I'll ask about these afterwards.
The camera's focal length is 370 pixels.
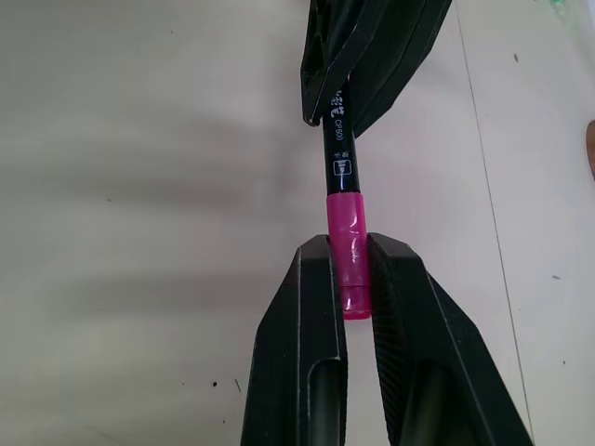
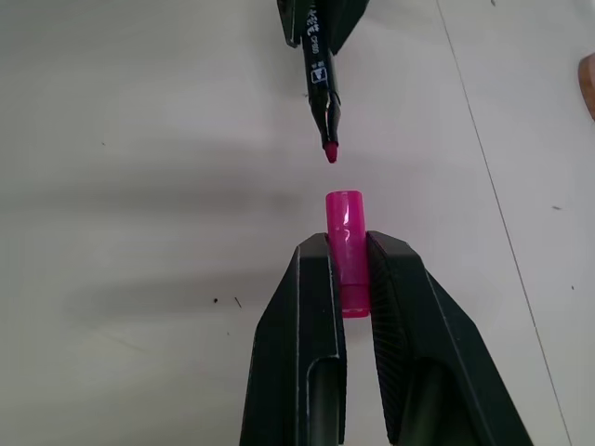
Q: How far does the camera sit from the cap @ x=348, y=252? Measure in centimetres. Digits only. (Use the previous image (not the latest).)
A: 9.6
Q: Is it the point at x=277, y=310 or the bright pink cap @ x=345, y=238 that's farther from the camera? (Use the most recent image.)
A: bright pink cap @ x=345, y=238
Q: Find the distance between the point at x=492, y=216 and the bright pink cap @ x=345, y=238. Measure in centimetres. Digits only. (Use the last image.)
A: 19.0
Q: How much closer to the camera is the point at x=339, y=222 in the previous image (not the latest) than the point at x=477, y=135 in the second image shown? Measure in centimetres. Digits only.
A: 16.1
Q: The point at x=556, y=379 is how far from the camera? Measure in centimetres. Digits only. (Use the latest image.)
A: 23.0
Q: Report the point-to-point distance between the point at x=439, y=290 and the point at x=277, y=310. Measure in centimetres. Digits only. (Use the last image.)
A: 3.1
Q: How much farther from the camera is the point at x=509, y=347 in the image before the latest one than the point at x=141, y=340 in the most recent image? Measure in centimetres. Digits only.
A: 10.3
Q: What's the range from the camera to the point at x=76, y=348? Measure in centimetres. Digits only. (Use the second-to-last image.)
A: 11.9
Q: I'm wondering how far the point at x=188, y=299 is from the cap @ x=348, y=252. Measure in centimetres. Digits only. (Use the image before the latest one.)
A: 7.3
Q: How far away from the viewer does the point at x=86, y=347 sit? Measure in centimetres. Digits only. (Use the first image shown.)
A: 12.0
